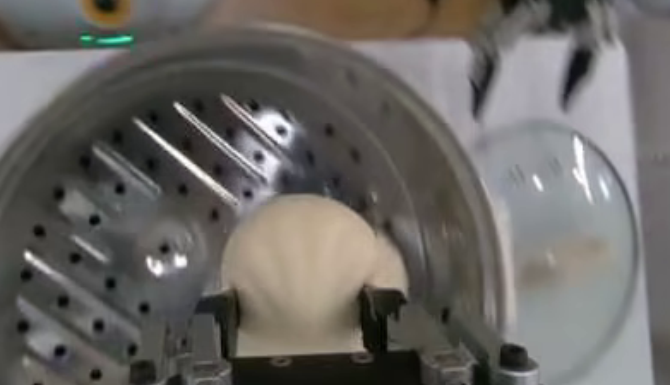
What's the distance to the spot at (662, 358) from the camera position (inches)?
I'd say 44.6 in.
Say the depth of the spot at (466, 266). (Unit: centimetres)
Depth: 36.8 cm.
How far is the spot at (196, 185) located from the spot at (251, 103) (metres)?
It's about 0.063 m.
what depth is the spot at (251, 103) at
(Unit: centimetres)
Estimated at 35.3 cm.
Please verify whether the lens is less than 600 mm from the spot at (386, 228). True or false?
True
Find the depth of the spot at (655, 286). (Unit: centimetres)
About 98.9 cm from the camera.
